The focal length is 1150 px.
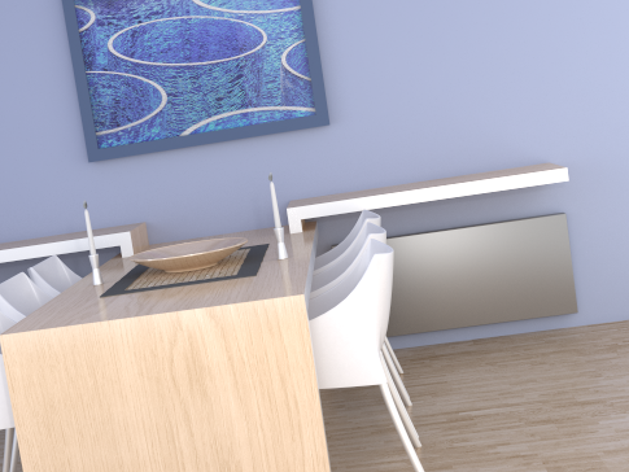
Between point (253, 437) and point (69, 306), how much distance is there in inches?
35.1

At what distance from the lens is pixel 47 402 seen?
145 inches

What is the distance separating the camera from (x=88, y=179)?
5.95 meters

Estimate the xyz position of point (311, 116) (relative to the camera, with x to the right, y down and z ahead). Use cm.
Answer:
(-2, -60, 582)

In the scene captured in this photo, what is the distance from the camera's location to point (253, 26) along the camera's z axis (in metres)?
5.78

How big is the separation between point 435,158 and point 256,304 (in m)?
2.48

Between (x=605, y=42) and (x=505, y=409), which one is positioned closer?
(x=505, y=409)

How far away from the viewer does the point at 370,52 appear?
585 centimetres

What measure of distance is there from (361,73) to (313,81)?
25cm

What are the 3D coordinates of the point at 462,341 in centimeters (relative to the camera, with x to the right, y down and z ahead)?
(75, 54, 598)

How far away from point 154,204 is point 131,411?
240 centimetres

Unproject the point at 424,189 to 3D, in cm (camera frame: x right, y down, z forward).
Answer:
(51, -21, 546)

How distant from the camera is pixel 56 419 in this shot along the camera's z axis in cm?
369

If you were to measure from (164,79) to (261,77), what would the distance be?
495mm

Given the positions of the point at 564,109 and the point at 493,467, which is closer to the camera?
the point at 493,467

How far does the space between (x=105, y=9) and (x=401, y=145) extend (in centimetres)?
165

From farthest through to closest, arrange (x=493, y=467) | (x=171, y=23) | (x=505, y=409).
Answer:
(x=171, y=23), (x=505, y=409), (x=493, y=467)

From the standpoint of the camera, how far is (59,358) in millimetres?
3666

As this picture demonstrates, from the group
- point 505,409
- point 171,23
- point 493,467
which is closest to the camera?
point 493,467

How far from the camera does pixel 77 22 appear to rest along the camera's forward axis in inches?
228

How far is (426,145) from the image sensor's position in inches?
232

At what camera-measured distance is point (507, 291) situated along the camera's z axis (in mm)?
5893

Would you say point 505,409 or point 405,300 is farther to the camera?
point 405,300
